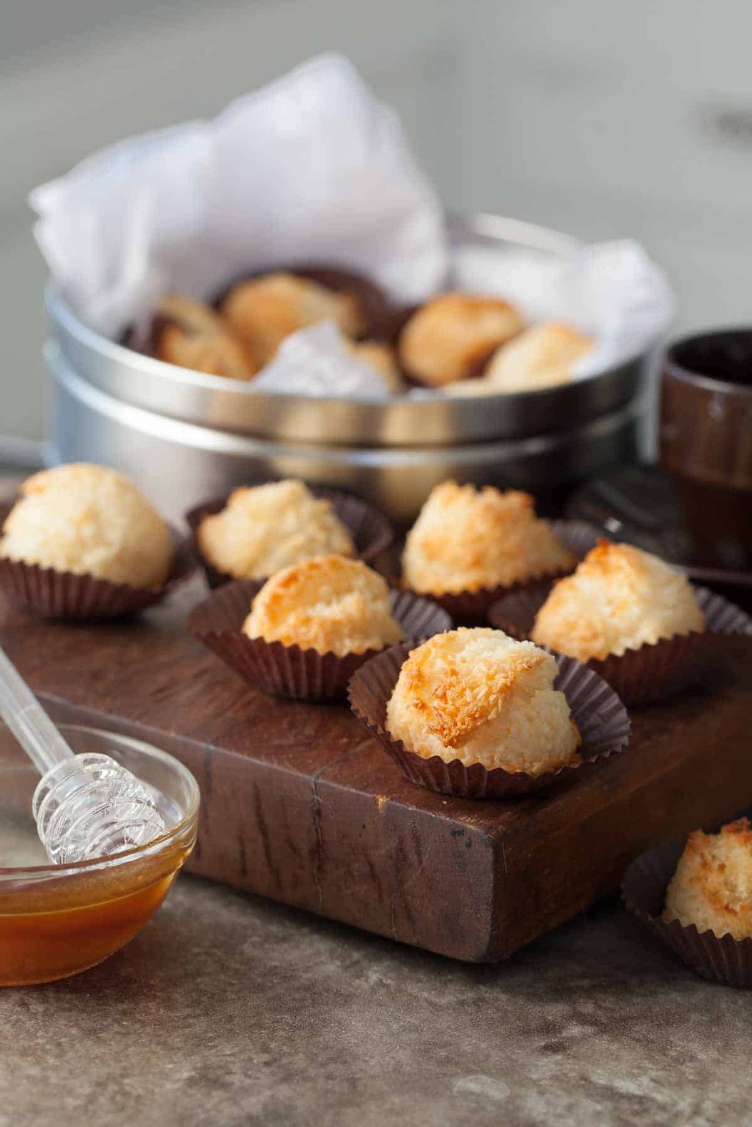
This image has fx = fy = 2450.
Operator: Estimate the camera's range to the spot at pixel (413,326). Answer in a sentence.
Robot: The spot at pixel (413,326) is at a depth of 84.2 centimetres.
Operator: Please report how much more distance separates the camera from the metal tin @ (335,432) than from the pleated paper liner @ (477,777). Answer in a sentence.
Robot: From the camera, the metal tin @ (335,432) is more distant than the pleated paper liner @ (477,777) by 16.0 centimetres.
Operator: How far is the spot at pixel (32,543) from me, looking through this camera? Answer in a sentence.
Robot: Seen from the camera, the spot at pixel (32,543) lies at a depth of 66.7 centimetres.
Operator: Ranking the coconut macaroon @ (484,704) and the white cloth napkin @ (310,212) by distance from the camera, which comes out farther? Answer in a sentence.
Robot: Measured from the camera, the farther of the coconut macaroon @ (484,704) and the white cloth napkin @ (310,212) is the white cloth napkin.
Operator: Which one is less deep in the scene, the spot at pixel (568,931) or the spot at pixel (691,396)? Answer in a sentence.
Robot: Checking the spot at pixel (568,931) against the spot at pixel (691,396), the one with less depth is the spot at pixel (568,931).
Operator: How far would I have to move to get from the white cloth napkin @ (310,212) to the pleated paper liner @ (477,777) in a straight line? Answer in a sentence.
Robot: From the white cloth napkin @ (310,212) to the pleated paper liner @ (477,777) it is 34.3 centimetres.
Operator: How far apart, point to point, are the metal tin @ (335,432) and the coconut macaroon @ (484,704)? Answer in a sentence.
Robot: Going straight from the metal tin @ (335,432) to the coconut macaroon @ (484,704) covers 18.0 centimetres.
